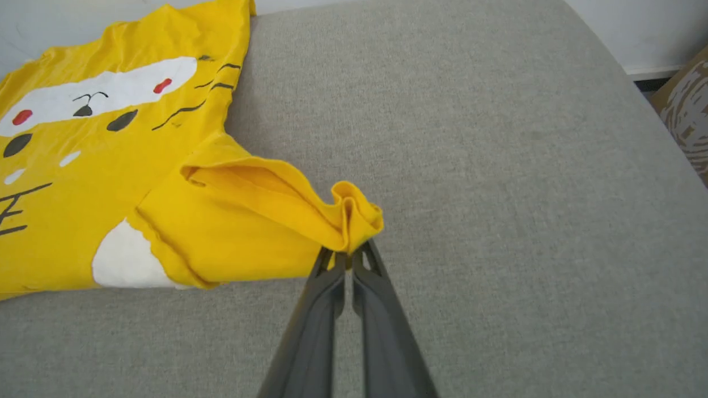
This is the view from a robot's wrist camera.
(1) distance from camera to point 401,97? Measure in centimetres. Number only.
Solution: 24.6
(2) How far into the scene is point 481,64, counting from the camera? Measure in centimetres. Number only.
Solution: 26.2
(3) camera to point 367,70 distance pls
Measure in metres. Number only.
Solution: 0.264
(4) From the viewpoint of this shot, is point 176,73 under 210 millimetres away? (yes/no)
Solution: No
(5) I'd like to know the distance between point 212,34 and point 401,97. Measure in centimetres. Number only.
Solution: 23.1
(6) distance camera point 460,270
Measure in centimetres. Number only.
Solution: 18.4
